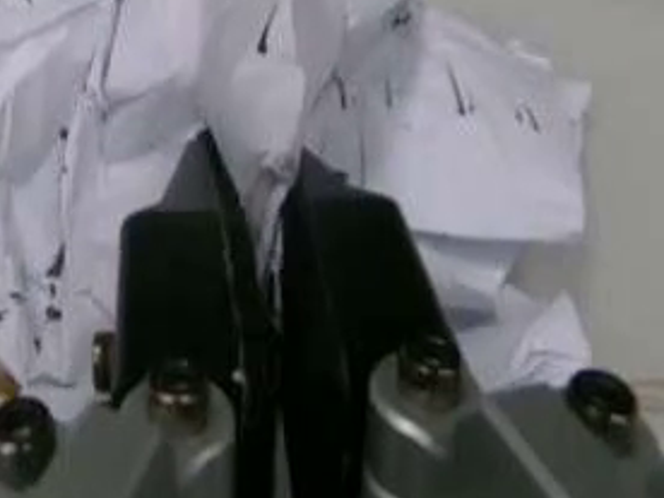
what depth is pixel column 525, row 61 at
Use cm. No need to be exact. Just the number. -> 15
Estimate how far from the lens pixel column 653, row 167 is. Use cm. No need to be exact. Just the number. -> 14
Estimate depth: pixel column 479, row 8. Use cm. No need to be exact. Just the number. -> 16
